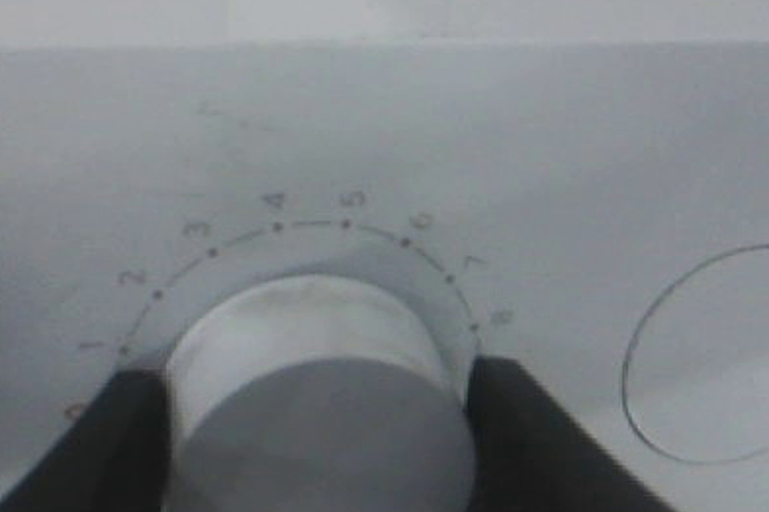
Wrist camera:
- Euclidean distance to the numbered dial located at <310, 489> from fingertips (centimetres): 1.3
